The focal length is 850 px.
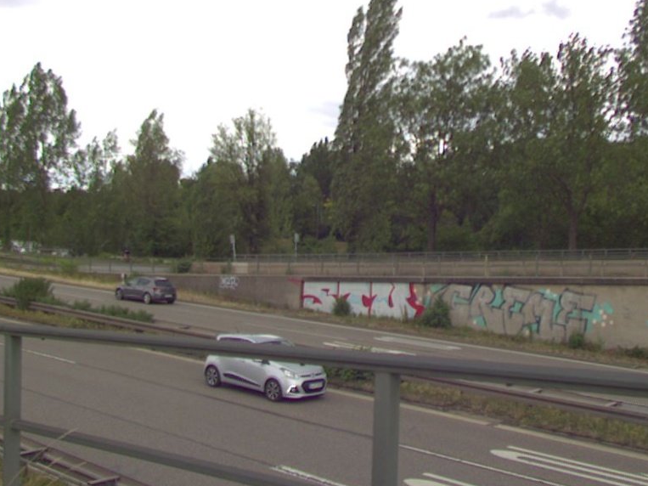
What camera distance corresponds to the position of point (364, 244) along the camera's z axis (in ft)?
225

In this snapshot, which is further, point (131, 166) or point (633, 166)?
point (131, 166)

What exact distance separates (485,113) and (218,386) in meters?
31.2

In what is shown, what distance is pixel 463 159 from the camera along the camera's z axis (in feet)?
149

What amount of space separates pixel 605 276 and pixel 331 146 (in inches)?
1005

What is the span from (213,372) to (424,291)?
18948 millimetres

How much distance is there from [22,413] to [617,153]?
3161 cm

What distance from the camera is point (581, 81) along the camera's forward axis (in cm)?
4375

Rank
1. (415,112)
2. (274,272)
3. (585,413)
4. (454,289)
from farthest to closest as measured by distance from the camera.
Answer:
(274,272) > (415,112) > (454,289) > (585,413)

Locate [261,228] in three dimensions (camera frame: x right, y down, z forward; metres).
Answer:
(-5.11, -1.11, 68.67)

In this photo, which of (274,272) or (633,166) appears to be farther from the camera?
(274,272)

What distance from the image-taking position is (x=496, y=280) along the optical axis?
37.7 meters

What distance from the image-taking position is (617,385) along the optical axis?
27575 millimetres

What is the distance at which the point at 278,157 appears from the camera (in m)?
77.1

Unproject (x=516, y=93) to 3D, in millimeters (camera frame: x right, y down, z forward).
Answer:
(10600, -7997, 46801)

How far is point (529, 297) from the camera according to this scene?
121ft

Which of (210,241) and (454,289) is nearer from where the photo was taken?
(454,289)

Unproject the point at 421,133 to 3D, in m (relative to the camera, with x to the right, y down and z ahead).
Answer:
(5.53, -6.03, 48.41)

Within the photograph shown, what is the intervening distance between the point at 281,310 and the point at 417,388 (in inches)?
946

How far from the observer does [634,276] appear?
40.2 metres

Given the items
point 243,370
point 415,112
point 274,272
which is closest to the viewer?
point 243,370

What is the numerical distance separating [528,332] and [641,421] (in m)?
17.9

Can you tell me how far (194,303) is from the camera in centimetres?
4583
